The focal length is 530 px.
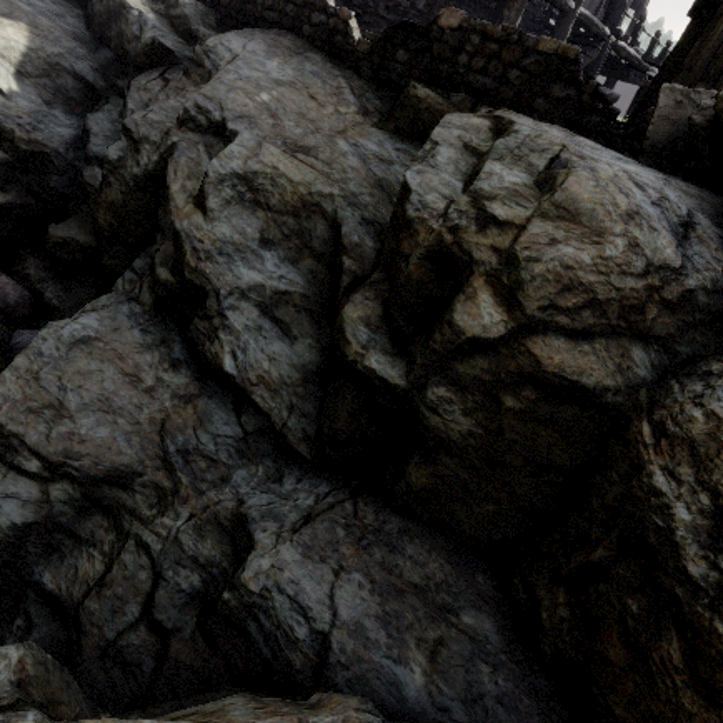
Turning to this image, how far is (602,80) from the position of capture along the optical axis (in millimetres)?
63147

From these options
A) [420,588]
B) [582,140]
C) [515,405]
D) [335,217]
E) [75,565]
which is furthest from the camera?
[335,217]

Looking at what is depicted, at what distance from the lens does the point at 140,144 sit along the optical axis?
7.34 m

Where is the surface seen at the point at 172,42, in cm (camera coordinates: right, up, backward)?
(-306, 501, -864)

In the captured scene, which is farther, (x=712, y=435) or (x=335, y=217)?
(x=335, y=217)

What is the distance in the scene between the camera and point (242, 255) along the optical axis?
6069 mm

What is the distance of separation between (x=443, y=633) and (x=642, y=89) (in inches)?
853

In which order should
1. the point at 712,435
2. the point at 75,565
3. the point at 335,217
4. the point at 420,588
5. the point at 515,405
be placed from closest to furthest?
the point at 712,435 < the point at 515,405 < the point at 420,588 < the point at 75,565 < the point at 335,217

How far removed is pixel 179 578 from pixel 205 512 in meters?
0.65

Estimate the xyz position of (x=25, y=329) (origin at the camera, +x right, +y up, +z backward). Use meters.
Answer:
(-5.00, 0.47, -7.42)

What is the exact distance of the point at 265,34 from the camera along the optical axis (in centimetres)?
836

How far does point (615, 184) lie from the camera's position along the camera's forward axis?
4288mm

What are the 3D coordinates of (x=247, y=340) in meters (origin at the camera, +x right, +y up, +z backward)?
(-1.26, 0.20, -5.68)

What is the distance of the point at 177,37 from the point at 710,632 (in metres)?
10.2

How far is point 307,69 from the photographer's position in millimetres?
7782

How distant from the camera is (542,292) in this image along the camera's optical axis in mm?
3973

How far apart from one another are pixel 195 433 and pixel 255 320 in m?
1.39

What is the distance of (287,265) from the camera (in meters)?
6.18

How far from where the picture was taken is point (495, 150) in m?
4.73

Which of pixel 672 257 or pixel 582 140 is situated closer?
pixel 672 257

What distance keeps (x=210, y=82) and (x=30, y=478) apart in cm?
571

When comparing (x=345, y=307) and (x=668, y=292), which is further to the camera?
(x=345, y=307)

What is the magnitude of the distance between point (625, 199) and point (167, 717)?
184 inches
